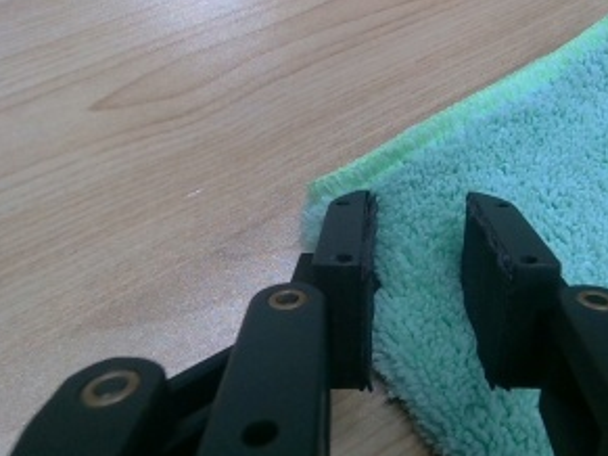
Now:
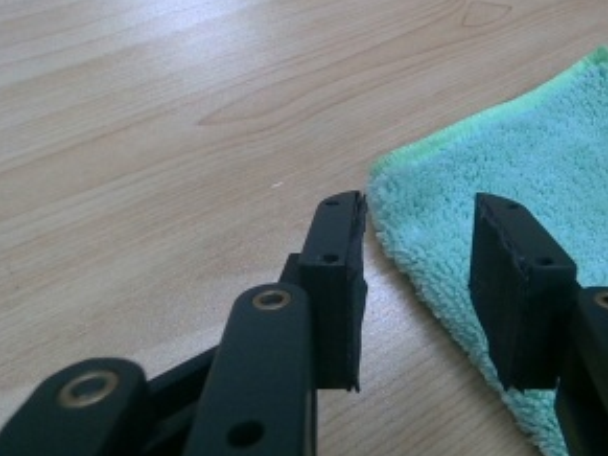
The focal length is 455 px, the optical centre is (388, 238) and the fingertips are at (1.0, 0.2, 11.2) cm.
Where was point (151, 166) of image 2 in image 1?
[21, 170]
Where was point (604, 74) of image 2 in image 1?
out of view
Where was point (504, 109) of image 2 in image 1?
[504, 89]
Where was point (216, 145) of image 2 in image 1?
[114, 139]
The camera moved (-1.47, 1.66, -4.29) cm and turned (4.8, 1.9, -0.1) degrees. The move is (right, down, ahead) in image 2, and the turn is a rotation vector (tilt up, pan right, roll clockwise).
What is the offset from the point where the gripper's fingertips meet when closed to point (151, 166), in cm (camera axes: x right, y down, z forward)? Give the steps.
Same point in image 1: (21, 170)
Lens distortion: small
With the camera's turn undone = (21, 170) rotated by (-4.8, -1.9, 0.1) degrees = (-1, 207)
Shift in x = -1 - 151 = -152 px
Pixels from centre = -1 - 388 = -389 px
Depth = (focal length * move right - pixels from centre * move ahead) / shift = (455 * (-1.47) - (-389) * (-4.29)) / (-152) = (-668.85 - 1668.81) / (-152) = -2337.66 / (-152) = 15.4 cm
Right of the camera = (x - centre x) * depth / focal length = (151 - 388) * 15.4 / 455 = -8.0 cm
Down from the camera = (y - centre y) * depth / focal length = (166 - 238) * 15.4 / 455 = -2.4 cm
From the fingertips = (right, down, depth) - fingertips = (-8.0, -2.4, 15.4) - (1.0, 0.2, 11.2) = (-9.0, -2.6, 4.2) cm
Would closing now pinch that exact spot? no
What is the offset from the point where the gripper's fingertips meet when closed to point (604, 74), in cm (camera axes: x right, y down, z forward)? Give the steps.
Same point in image 1: out of view, so can't triangulate
Depth by eye ≈ 19.2 cm
Right of the camera = (x - centre x) * depth / focal length = (604 - 388) * 19.2 / 455 = 9.1 cm
Down from the camera = (y - centre y) * depth / focal length = (74 - 238) * 19.2 / 455 = -6.9 cm
From the fingertips = (right, down, depth) - fingertips = (9.1, -6.9, 19.2) - (1.0, 0.2, 11.2) = (8.1, -7.1, 8.0) cm
Would closing now pinch that exact spot? no
